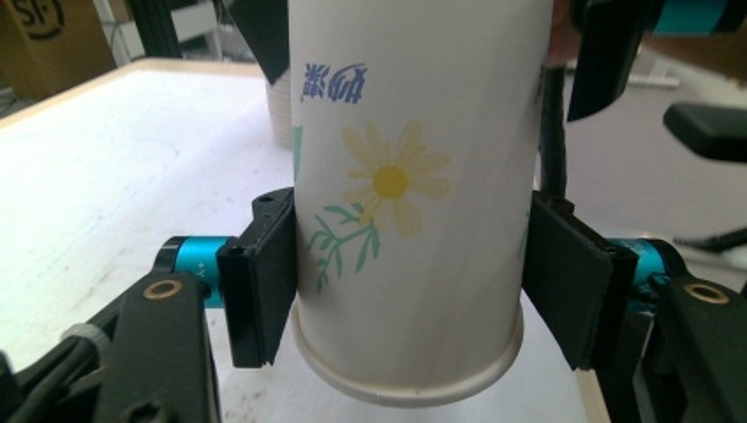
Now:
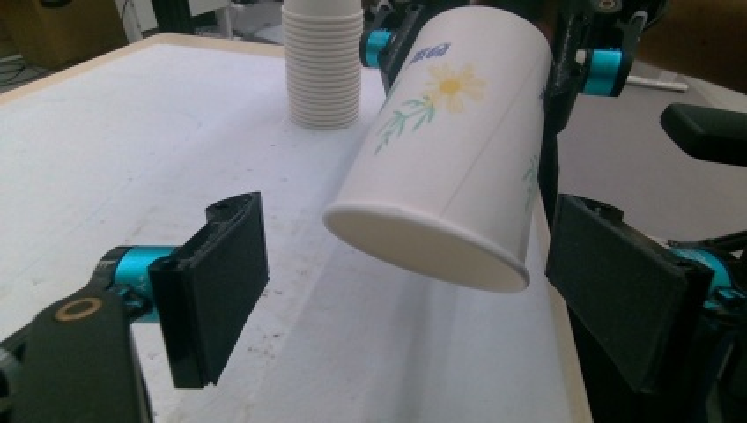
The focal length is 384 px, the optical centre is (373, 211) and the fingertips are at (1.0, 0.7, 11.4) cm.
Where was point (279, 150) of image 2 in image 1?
[261, 176]
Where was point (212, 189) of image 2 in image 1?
[189, 224]
